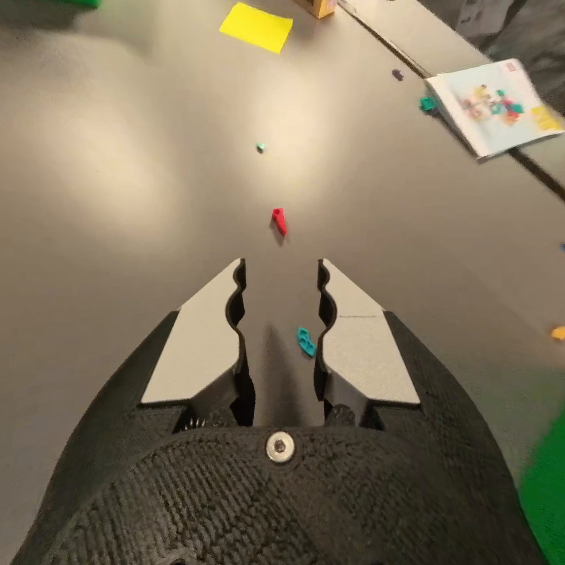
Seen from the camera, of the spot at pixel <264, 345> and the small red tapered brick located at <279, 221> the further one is the small red tapered brick located at <279, 221>.
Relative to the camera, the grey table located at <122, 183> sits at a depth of 19.8 cm.
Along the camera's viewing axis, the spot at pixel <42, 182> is 18.6 cm out.
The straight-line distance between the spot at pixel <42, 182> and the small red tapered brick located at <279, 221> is 18.9 cm.
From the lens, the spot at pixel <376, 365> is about 7.2 cm away.
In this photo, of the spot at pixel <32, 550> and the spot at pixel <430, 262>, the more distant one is the spot at pixel <430, 262>.
